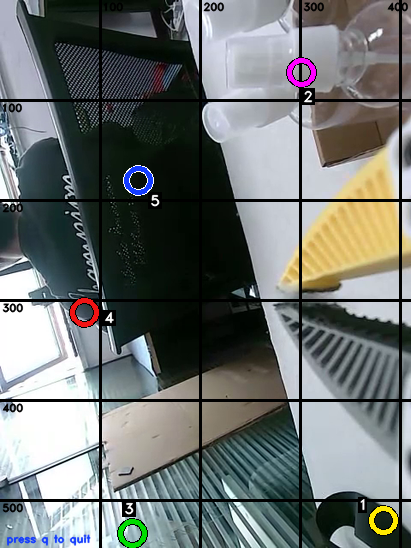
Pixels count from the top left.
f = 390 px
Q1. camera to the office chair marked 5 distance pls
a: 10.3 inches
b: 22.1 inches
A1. b

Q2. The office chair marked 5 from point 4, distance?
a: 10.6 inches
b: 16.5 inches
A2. b

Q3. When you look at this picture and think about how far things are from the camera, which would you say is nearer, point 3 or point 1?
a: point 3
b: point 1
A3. b

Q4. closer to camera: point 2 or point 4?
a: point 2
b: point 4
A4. a

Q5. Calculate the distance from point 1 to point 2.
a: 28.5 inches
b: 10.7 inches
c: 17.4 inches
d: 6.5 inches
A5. c

